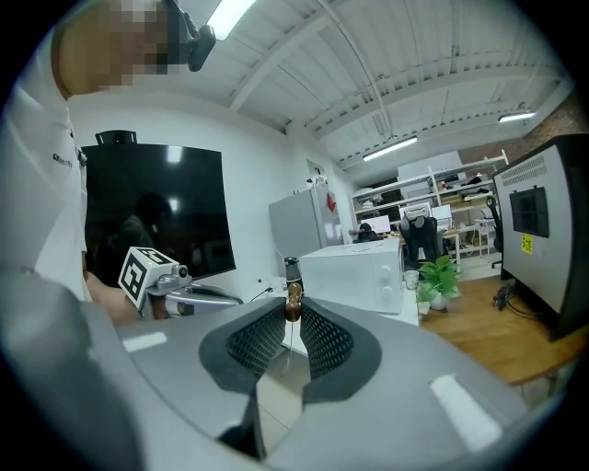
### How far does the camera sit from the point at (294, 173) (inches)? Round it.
Approximately 75 inches

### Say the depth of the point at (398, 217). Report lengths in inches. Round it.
Approximately 139 inches

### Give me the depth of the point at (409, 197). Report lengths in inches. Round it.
Approximately 138 inches

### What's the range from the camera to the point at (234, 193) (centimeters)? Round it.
Approximately 120 centimeters

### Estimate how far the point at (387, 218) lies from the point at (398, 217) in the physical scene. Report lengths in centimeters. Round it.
Approximately 147 centimeters

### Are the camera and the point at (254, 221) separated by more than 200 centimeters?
Nope

